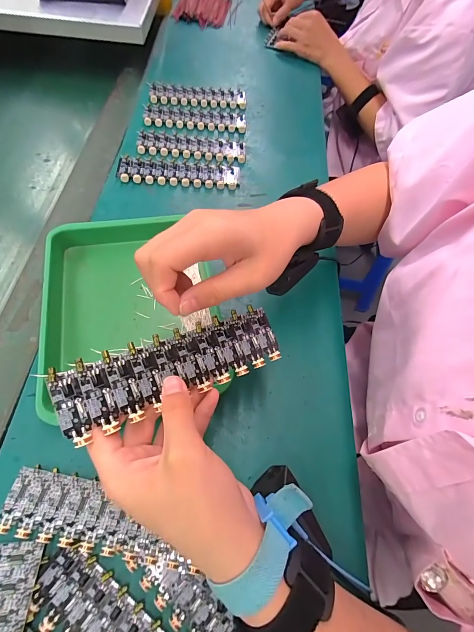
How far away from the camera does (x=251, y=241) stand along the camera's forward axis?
20.5 centimetres

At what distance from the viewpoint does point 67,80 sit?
545mm

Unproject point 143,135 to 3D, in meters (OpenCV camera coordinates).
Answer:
(-0.137, -0.263, 0.466)

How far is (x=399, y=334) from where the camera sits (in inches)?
10.19

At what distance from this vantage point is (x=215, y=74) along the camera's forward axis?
1.822 feet

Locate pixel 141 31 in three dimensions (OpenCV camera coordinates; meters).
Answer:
(-0.149, -0.443, 0.499)

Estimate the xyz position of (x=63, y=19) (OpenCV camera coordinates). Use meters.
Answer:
(-0.267, -0.456, 0.493)

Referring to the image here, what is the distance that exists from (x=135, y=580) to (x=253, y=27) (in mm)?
901

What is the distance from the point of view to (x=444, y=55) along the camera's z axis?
47.1 centimetres

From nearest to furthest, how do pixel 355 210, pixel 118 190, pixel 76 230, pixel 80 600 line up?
1. pixel 80 600
2. pixel 355 210
3. pixel 76 230
4. pixel 118 190

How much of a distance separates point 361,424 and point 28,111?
2.256ft

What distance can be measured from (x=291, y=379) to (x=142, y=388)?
0.543 feet

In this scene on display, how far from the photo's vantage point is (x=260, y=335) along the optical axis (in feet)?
0.824

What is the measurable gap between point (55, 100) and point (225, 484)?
0.654 meters

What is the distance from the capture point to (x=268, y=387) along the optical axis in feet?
1.030

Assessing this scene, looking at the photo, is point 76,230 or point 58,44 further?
point 58,44

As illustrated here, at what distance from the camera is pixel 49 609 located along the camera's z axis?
0.215 m

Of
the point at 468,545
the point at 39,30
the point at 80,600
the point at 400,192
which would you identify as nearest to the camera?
the point at 468,545

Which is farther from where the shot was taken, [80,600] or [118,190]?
[118,190]

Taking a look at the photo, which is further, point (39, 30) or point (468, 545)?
point (39, 30)

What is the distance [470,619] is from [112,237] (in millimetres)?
442

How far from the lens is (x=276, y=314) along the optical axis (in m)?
0.354

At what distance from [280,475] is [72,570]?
16.2 centimetres
